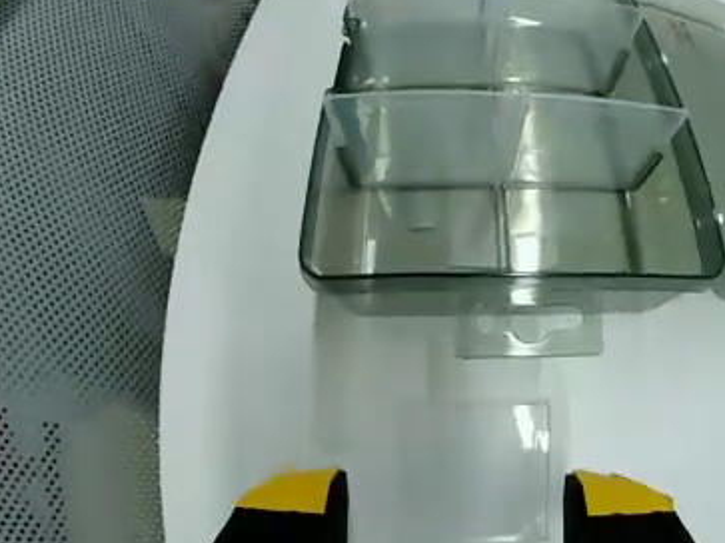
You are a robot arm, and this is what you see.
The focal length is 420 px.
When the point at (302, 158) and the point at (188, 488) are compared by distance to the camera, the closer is the point at (188, 488).
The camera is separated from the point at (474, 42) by 6.4 in.
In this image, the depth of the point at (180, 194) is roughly 7.9 in.
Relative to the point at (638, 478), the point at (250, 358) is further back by 1.7 in.
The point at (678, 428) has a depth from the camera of 4.4 in.
